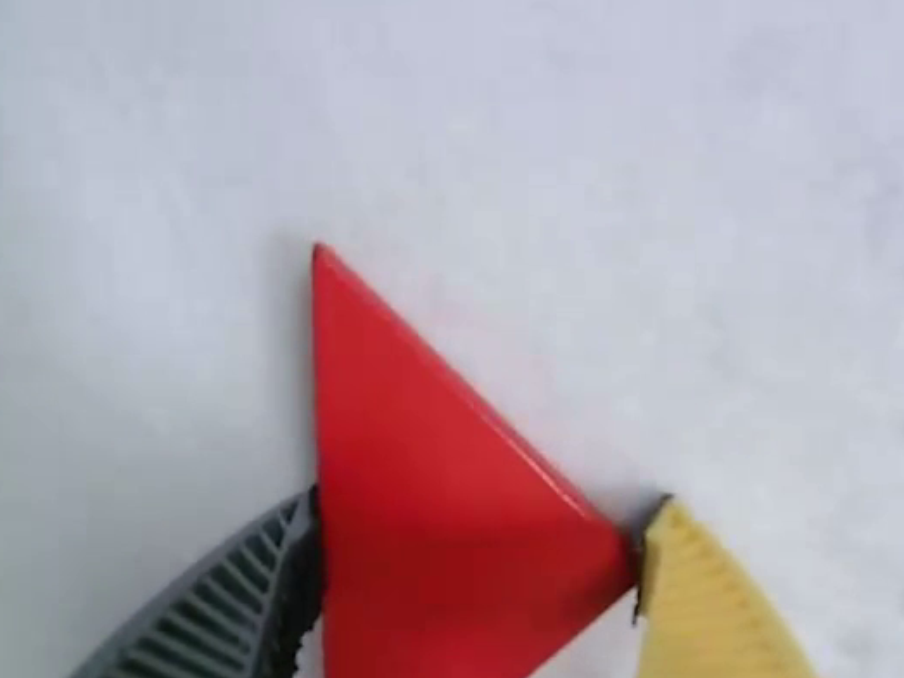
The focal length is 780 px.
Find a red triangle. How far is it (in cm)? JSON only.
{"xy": [469, 559], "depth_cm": 11.7}
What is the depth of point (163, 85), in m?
0.107
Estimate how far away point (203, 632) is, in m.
0.093
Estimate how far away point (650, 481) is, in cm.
11.4
